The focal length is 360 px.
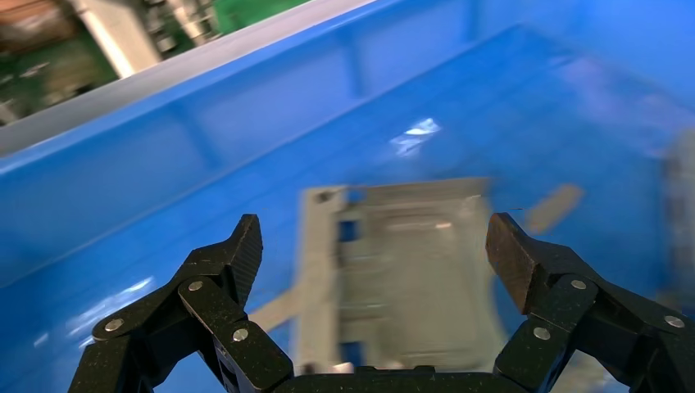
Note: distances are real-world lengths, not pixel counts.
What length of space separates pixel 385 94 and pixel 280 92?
122 millimetres

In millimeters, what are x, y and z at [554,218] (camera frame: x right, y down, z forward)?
(165, 14, 283)

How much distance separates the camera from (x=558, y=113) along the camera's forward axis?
0.344 m

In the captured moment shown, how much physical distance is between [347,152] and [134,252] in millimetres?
209

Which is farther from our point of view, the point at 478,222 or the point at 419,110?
the point at 419,110

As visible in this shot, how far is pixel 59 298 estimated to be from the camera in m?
0.291

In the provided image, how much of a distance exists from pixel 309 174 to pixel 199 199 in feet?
0.345

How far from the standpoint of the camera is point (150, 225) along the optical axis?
322 millimetres

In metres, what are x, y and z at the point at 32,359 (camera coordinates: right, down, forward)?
(-0.237, 0.119, 0.265)

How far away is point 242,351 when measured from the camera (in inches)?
3.25

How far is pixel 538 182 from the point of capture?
11.96 inches

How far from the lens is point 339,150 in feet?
1.138

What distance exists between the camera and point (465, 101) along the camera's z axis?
0.367m

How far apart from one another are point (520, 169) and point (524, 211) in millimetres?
43

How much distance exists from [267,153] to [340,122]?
0.265 feet

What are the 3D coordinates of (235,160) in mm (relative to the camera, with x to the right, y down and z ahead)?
(-108, -38, 340)

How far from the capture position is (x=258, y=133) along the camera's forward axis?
0.334 m

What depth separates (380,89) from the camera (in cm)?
37.7

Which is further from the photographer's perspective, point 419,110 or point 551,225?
point 419,110

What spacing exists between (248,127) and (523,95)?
276 mm
